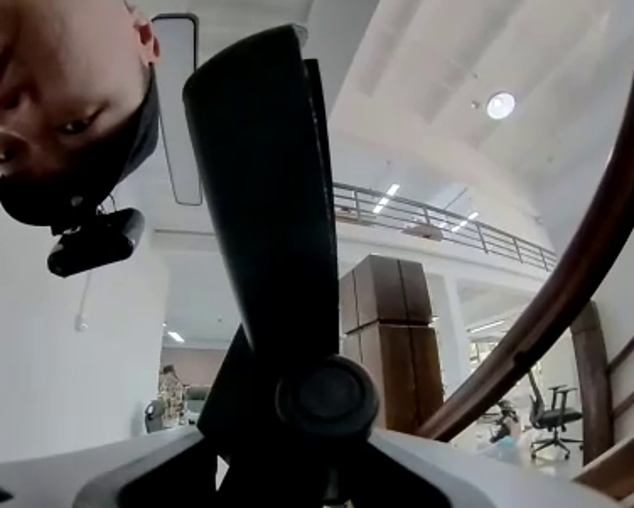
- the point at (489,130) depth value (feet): 14
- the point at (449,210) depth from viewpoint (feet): 14
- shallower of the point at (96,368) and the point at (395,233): point at (96,368)
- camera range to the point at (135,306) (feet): 7
